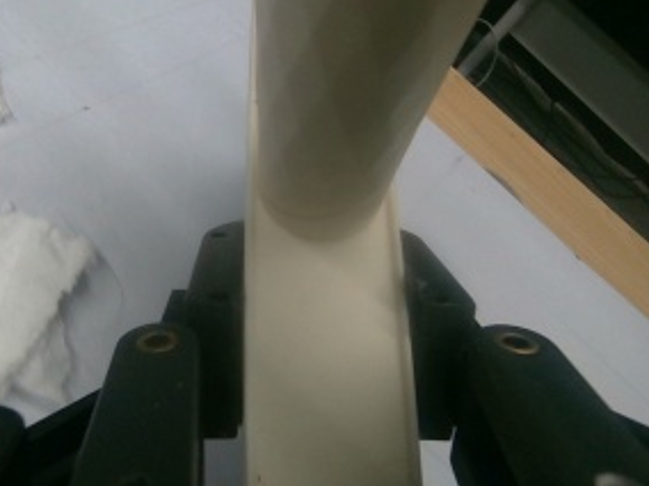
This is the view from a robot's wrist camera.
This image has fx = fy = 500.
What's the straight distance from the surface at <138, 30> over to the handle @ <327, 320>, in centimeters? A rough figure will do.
19
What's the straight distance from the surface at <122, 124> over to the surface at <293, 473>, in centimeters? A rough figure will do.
16
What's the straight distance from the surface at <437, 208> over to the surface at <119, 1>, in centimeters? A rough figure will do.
18
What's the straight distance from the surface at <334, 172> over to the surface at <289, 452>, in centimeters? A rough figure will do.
4
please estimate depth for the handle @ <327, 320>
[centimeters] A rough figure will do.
9
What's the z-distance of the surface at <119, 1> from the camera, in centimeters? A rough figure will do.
22
